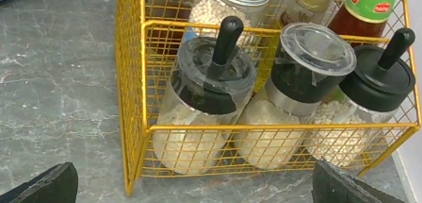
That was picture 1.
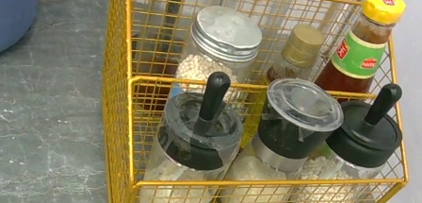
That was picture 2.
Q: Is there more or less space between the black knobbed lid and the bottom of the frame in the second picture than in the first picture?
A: less
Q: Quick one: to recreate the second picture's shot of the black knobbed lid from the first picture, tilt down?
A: no
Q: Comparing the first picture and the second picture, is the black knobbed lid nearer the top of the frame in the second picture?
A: no
